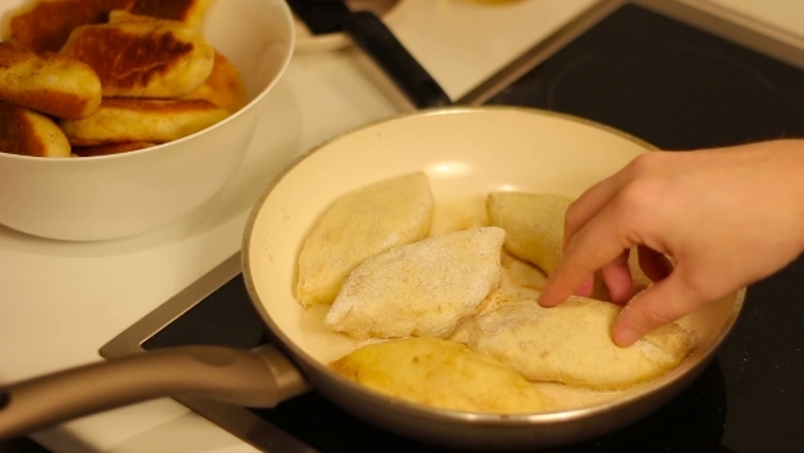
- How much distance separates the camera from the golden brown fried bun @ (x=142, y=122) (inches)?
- 26.2 inches
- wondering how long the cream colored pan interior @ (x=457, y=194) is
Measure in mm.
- 304 millimeters
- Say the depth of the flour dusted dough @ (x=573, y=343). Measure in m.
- 0.609 meters
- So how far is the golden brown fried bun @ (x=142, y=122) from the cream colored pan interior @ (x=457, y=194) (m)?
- 0.199 meters
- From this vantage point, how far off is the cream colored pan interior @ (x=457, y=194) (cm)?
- 74.7 centimeters
